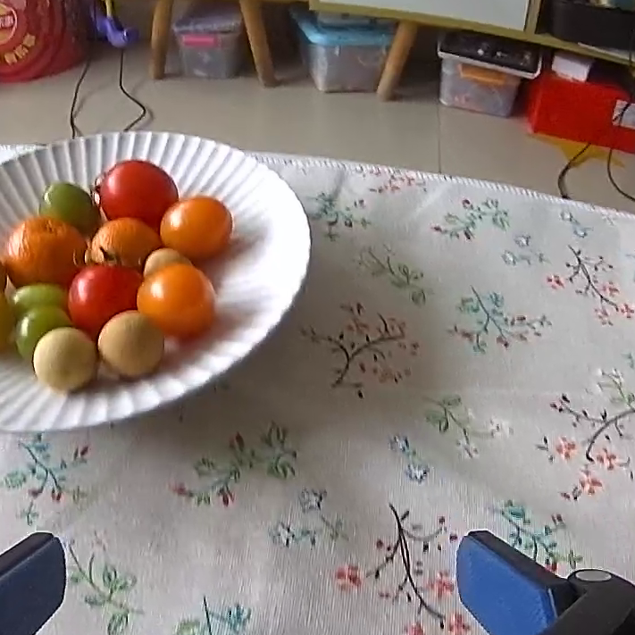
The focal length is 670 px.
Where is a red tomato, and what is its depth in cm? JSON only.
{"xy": [99, 292], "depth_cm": 26.9}
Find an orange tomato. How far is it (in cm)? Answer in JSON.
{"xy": [199, 223], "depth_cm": 29.5}
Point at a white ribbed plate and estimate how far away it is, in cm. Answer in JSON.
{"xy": [258, 276], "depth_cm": 28.7}
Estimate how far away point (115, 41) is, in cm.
110.6
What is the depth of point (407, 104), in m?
1.126
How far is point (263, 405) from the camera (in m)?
0.280
